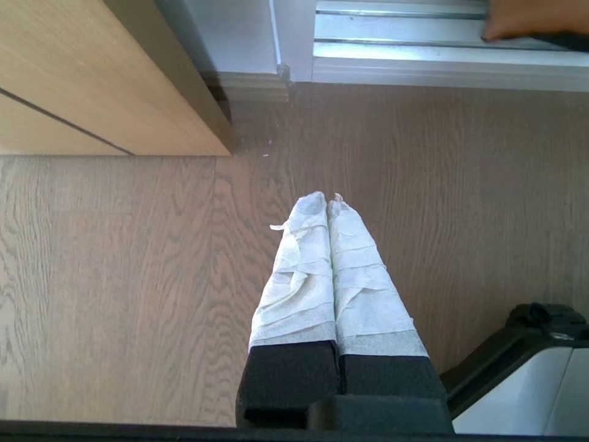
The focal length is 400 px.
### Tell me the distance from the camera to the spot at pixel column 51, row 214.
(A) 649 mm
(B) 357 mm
(A) 649 mm

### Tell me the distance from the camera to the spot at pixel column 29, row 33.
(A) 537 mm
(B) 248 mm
(B) 248 mm

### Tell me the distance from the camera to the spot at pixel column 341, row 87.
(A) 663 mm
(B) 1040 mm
(A) 663 mm

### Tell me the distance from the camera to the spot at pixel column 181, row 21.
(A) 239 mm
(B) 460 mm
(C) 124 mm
(B) 460 mm

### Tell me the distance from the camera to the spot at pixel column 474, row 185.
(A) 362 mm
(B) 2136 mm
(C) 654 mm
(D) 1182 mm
(C) 654 mm

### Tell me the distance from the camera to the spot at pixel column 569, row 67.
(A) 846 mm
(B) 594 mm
(B) 594 mm

